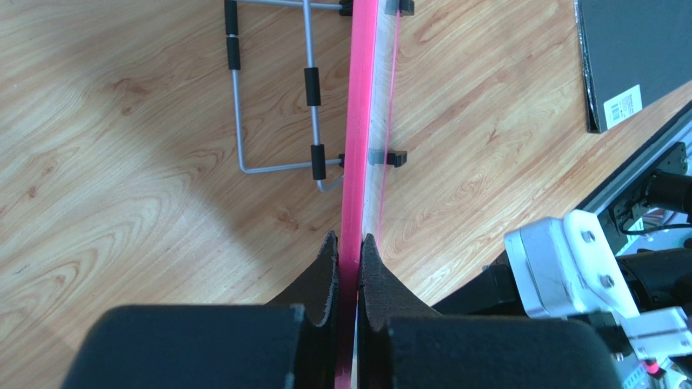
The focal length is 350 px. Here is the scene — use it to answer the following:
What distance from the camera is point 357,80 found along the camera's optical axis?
97 mm

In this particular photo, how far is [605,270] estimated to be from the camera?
0.472ft

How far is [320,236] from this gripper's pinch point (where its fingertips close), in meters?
0.244

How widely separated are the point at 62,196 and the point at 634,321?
38.3 centimetres

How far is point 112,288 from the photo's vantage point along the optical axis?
0.319 meters

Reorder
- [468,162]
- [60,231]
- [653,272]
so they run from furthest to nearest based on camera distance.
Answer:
[468,162] > [60,231] > [653,272]

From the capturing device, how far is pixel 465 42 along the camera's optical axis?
40.4 centimetres

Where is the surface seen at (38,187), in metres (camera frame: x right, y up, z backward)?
(-0.252, 0.009, -0.280)

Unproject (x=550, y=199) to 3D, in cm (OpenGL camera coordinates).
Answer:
(30.2, -0.3, -53.0)

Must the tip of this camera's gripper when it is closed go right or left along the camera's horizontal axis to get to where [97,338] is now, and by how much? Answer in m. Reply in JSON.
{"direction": "left", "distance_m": 0.024}

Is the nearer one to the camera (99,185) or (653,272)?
(653,272)

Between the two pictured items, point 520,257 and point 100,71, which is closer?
point 520,257

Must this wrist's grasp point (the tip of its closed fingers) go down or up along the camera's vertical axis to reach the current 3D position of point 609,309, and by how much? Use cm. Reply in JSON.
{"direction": "down", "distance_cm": 2.5}

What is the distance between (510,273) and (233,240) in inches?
10.17

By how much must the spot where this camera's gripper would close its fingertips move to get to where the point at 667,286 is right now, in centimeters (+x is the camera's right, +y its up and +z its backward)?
(18.9, -3.4, -5.7)

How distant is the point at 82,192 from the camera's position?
292 mm

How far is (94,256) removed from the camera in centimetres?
30.7

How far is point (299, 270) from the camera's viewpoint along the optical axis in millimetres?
391

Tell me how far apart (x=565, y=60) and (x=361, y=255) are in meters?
0.501

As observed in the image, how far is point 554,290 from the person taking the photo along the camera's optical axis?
143mm

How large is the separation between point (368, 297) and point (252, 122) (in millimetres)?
283

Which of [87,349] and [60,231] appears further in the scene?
[60,231]

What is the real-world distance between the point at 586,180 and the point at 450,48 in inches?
13.18

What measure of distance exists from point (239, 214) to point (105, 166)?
0.391ft

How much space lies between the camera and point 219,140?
32.5cm

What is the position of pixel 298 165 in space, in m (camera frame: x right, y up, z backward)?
(-0.053, 0.033, -0.358)

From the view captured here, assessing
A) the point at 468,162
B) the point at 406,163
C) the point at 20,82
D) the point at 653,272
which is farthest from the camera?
the point at 468,162
